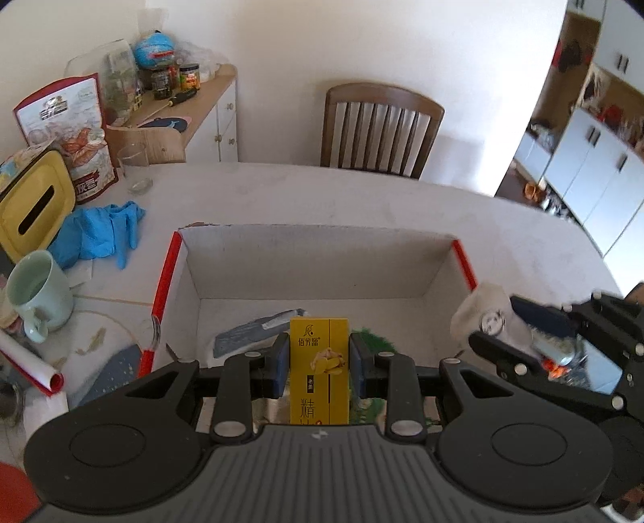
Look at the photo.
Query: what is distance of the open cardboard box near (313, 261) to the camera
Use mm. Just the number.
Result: 308
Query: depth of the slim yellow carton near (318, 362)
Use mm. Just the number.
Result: 139
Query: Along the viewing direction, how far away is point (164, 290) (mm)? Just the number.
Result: 220
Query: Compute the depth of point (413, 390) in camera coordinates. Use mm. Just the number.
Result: 76
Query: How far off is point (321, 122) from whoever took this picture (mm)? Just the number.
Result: 1107
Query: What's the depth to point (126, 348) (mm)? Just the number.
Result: 283
